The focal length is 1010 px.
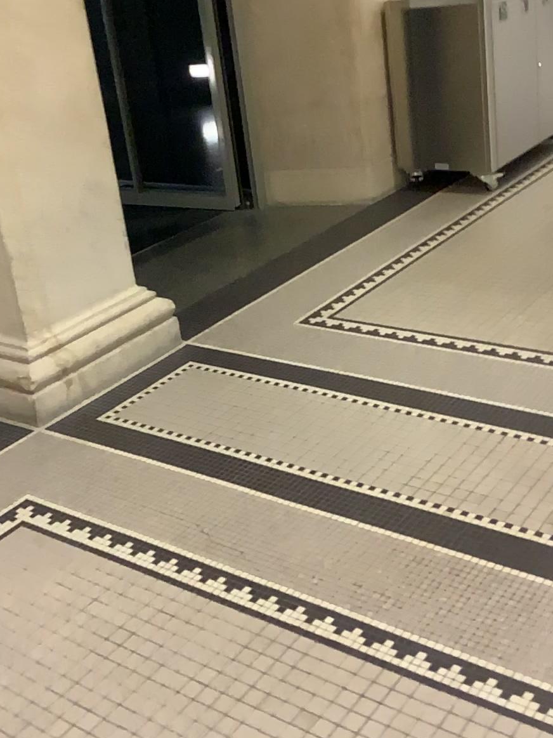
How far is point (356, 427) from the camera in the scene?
3.08 metres

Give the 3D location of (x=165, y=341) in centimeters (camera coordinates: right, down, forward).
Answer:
(-42, -10, 380)

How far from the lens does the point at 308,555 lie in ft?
8.35

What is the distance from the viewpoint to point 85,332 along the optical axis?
3576 millimetres

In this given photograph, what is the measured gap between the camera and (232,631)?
232 cm

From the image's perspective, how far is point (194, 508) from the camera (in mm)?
2818

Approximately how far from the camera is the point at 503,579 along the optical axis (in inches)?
92.5

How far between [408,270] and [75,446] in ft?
5.59

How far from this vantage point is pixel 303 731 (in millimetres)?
2029

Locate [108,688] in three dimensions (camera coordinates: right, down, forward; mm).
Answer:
(-354, 673, 2204)

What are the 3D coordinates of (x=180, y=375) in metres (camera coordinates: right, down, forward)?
(-0.34, 0.02, 3.59)

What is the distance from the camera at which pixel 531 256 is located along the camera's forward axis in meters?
4.19

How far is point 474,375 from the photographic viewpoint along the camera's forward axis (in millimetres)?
3277

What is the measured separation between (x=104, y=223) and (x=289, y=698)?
2.06 meters
